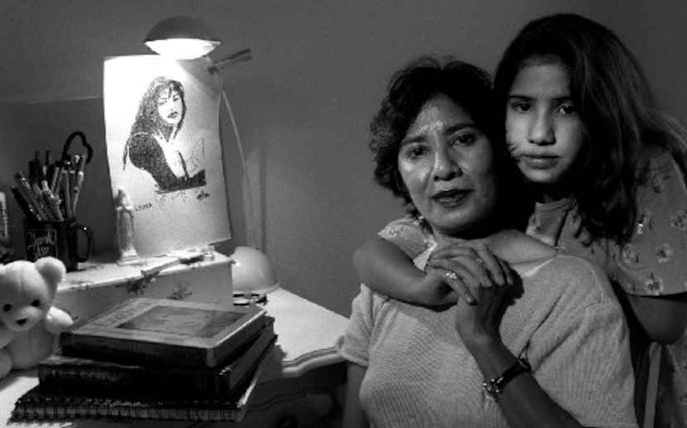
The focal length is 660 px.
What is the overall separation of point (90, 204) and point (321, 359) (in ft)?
2.15

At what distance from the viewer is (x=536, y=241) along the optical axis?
949 millimetres

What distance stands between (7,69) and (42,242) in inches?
14.6

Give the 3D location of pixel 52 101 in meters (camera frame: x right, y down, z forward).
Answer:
(-0.61, -0.23, 1.37)

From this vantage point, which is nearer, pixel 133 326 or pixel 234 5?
pixel 133 326

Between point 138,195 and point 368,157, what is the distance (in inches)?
28.2

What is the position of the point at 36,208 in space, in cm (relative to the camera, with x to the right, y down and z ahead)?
(-57, -1, 121)

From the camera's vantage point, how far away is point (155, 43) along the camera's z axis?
1290 mm

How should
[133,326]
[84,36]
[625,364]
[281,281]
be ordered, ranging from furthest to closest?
[281,281] → [84,36] → [133,326] → [625,364]

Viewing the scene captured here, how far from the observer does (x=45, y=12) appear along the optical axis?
52.7 inches

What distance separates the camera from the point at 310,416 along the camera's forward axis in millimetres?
1256

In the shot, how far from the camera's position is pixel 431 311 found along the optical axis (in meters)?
1.00

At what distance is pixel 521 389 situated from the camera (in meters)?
0.84

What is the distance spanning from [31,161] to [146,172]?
0.22 metres

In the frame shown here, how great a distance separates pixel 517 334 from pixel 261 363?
41 cm

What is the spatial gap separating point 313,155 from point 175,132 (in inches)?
17.7

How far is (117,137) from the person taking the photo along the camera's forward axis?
131 centimetres

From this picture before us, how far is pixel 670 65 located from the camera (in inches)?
85.1

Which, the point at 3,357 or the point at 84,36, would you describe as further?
the point at 84,36

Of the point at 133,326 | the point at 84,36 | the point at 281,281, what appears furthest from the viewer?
the point at 281,281

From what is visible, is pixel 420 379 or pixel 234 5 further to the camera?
pixel 234 5

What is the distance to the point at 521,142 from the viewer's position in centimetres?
93

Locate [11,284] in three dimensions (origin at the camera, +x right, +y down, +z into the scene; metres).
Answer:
(-0.51, 0.11, 1.02)
